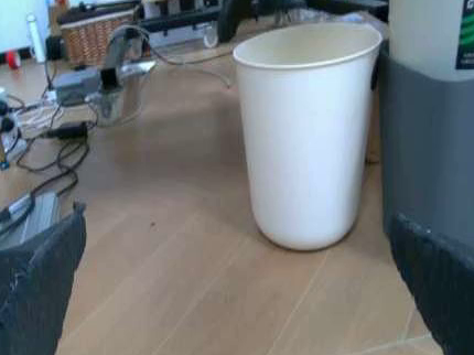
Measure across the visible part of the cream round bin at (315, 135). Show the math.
Real span ≈ 18.5 cm
Opposite edges: (245, 144), (367, 130)
Span in the image = √((367 - 245)² + (144 - 130)²) = 123 px
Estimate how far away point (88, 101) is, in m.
1.215
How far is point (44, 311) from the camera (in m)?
0.093
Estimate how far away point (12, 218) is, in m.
0.760
